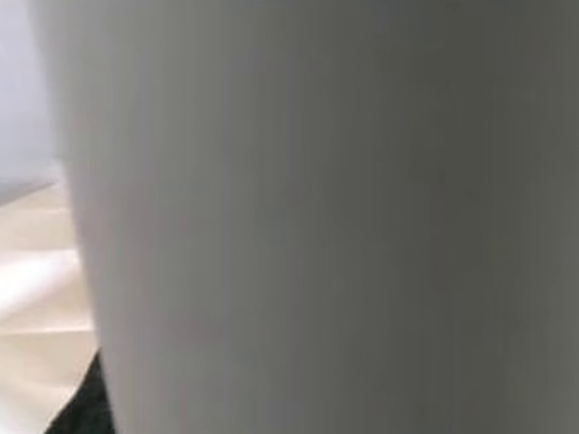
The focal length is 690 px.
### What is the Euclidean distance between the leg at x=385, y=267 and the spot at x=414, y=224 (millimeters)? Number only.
3

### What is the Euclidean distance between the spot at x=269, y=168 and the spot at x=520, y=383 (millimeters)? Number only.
24

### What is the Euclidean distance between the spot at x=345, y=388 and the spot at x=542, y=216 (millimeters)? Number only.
18

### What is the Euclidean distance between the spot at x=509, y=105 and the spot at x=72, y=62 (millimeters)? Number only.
30

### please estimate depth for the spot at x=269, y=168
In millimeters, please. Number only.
45

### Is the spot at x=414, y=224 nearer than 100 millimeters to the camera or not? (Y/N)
Y.

